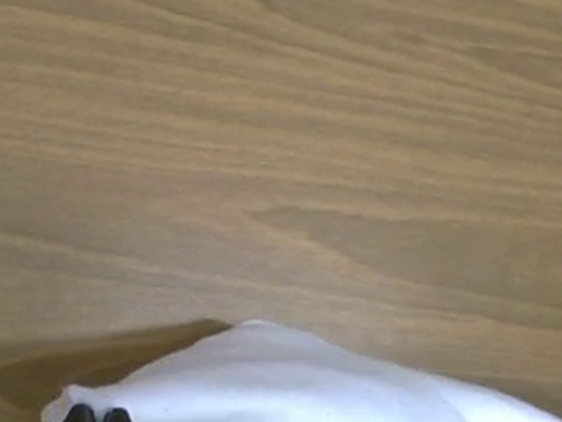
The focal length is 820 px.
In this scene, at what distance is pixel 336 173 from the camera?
0.372 m

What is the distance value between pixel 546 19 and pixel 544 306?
0.141 metres

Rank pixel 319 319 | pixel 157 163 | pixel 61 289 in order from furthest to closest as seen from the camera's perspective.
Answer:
pixel 319 319 > pixel 157 163 > pixel 61 289

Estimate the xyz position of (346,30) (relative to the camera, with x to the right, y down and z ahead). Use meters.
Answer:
(0.027, -0.078, 0.383)

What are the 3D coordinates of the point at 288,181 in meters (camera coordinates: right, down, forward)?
(0.002, -0.012, 0.360)

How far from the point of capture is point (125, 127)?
327mm

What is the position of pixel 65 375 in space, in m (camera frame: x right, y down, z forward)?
(-0.082, 0.063, 0.302)

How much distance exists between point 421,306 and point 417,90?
0.099m

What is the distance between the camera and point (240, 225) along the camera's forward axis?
346mm

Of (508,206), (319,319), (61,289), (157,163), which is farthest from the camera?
(508,206)

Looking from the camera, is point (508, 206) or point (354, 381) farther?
point (508, 206)

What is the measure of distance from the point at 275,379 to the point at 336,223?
8.6 centimetres

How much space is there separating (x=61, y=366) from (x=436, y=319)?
177 millimetres

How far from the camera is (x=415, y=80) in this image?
0.399 metres

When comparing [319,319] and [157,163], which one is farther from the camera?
[319,319]

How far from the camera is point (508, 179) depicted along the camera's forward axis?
0.419 metres

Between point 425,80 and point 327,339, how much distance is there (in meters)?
0.130

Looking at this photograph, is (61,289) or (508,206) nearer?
(61,289)

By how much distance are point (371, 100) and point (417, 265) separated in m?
0.077

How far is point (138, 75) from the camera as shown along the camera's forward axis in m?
0.332

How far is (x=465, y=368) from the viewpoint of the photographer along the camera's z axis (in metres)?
0.394

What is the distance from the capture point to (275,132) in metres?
0.360

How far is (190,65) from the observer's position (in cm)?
34.4
